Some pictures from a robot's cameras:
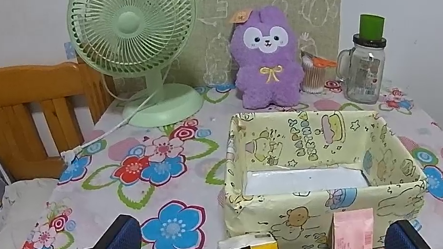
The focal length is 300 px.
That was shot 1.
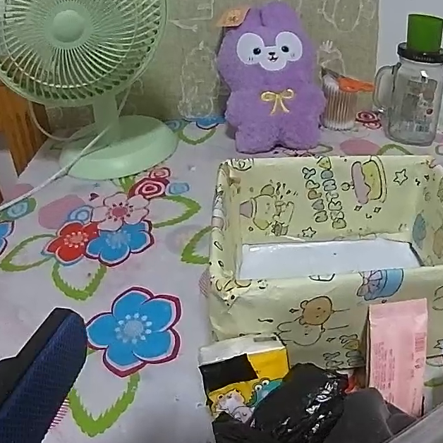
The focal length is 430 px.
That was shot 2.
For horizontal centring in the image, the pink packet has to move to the left.
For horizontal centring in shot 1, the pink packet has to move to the left.
